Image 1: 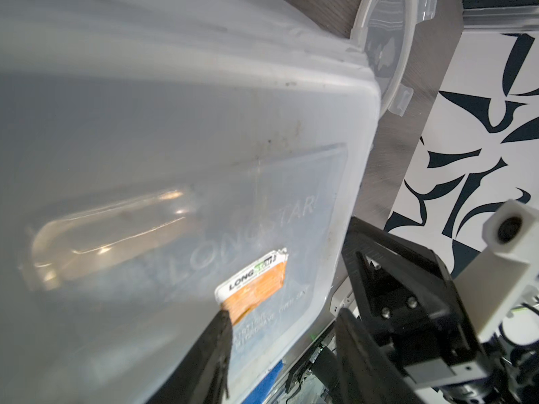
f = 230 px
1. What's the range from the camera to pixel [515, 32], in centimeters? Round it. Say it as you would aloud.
Forty-five centimetres
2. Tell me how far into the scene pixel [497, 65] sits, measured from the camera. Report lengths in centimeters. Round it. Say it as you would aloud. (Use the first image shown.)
Forty-eight centimetres
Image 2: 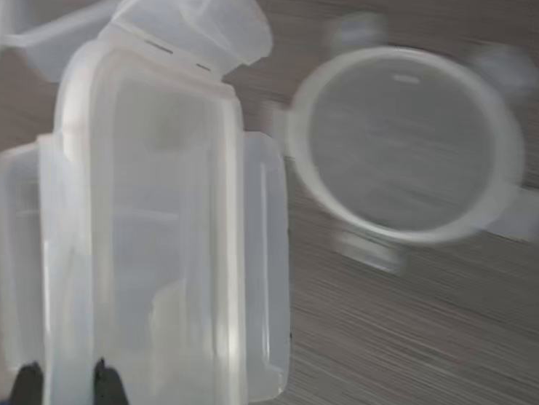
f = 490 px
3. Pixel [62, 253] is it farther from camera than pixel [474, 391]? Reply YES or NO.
NO
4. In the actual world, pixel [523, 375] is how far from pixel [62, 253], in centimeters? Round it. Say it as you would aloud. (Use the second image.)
Forty centimetres
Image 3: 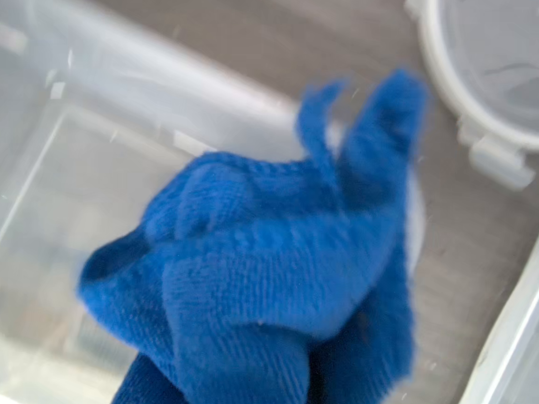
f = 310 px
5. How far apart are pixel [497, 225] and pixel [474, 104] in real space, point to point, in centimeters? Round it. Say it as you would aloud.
Seven centimetres
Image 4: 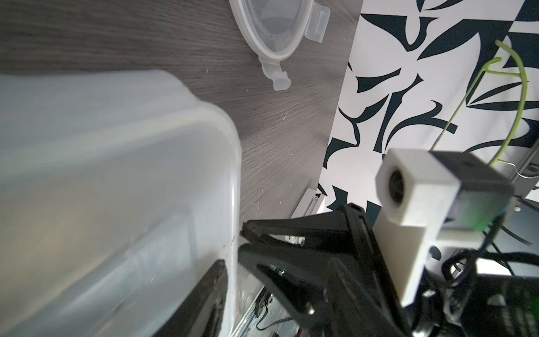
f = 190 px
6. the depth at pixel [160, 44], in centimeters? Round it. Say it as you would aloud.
Eleven centimetres
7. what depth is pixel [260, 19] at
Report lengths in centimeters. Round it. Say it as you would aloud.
Sixteen centimetres
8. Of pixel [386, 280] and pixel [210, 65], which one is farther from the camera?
Pixel [210, 65]
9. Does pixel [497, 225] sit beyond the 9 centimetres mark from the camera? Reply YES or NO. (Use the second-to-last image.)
YES
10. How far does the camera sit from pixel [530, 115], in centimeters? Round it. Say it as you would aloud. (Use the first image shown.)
Forty-six centimetres
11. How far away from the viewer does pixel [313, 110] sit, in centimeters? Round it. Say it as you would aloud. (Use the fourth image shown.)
Thirty-eight centimetres
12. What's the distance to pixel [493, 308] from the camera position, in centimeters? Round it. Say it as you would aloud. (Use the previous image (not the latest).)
Nineteen centimetres
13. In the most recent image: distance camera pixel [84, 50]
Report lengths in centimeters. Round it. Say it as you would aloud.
Eight centimetres
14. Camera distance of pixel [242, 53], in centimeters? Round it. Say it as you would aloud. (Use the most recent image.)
Sixteen centimetres
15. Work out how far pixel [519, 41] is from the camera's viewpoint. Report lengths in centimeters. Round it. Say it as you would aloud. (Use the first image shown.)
Forty-five centimetres
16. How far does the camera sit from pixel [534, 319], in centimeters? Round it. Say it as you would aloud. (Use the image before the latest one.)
Nineteen centimetres
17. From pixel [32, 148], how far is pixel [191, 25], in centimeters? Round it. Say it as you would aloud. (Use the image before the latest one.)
Eleven centimetres
